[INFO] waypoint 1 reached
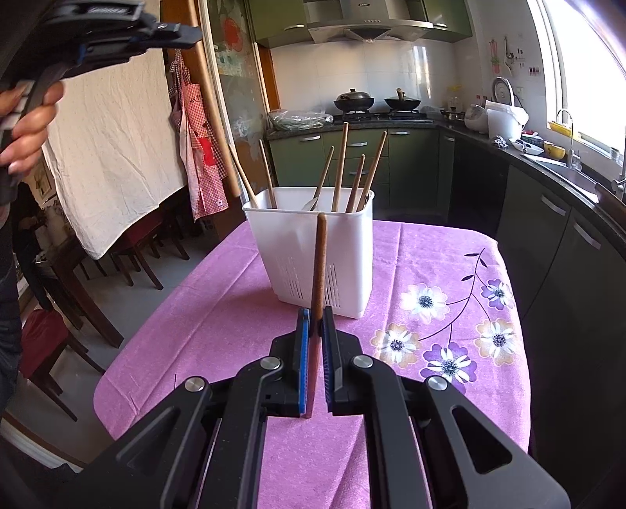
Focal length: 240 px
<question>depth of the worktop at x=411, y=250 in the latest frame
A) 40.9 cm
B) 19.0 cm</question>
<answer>A</answer>
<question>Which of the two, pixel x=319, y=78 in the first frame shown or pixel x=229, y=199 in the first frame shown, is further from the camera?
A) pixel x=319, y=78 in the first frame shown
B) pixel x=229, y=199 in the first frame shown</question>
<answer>A</answer>
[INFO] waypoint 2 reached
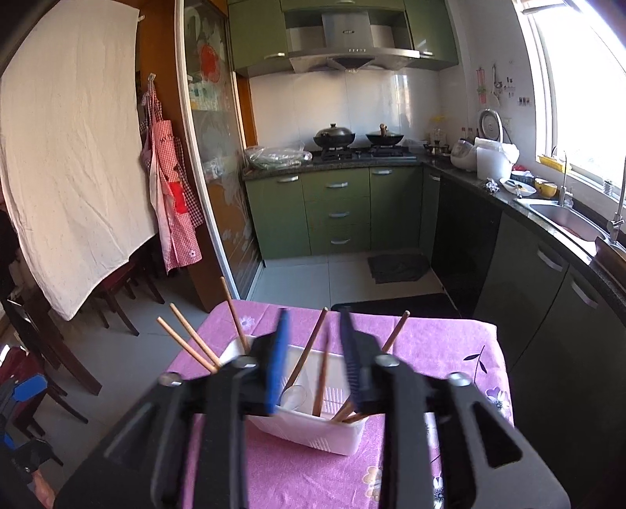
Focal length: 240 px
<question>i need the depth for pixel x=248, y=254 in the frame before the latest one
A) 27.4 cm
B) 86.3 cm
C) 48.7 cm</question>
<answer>C</answer>
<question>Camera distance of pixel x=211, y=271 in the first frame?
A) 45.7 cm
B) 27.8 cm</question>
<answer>A</answer>
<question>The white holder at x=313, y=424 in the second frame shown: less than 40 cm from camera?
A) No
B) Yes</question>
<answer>B</answer>
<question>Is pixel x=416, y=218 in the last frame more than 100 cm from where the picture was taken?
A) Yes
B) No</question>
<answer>A</answer>
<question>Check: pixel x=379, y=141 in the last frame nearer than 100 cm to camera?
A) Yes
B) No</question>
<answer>B</answer>
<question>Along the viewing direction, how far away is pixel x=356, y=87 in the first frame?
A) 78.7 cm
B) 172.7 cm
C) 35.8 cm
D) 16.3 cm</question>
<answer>B</answer>
